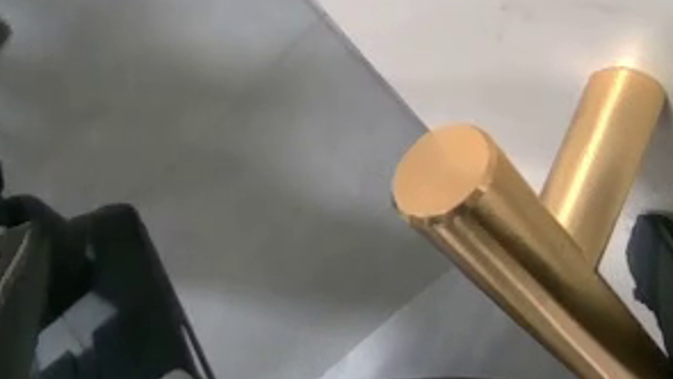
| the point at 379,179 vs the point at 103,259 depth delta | 0.172 m |
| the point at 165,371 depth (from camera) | 0.555 m |
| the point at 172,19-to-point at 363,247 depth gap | 0.249 m |
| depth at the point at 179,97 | 0.670 m |
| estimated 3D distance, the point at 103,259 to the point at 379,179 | 0.308 m |
